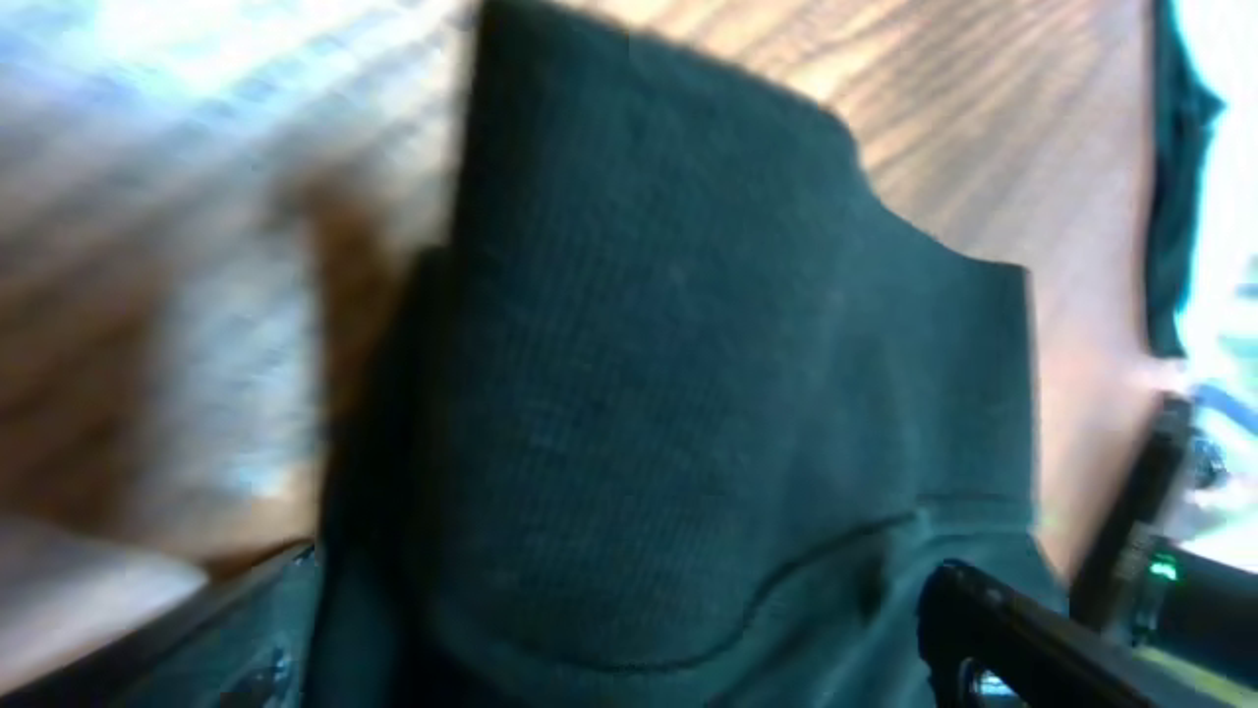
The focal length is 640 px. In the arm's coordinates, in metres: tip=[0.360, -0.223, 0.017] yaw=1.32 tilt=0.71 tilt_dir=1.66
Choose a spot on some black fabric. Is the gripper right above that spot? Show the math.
Black fabric: at (1186, 105)
Spot straight below the gripper: (624, 581)
Offset right in the image ≈ 0.375 m
Offset up in the image ≈ 0.104 m
Image right, in the arm's axes = (cos(yaw), sin(yaw)) = (cos(1.32), sin(1.32)) = (0.248, 0.969)
Image up, in the arm's axes = (-sin(yaw), cos(yaw)) = (-0.969, 0.248)
Move = offset right · image right + offset up · image up = 0.375 · (0.248, 0.969) + 0.104 · (-0.969, 0.248) = (-0.008, 0.389) m
New position = tip + move = (0.360, -0.223) + (-0.008, 0.389) = (0.352, 0.166) m
Distance to move = √((-0.008)² + 0.389²) = 0.389 m
Lined up (within 0.02 m)? 0.389 ≥ 0.02, so no
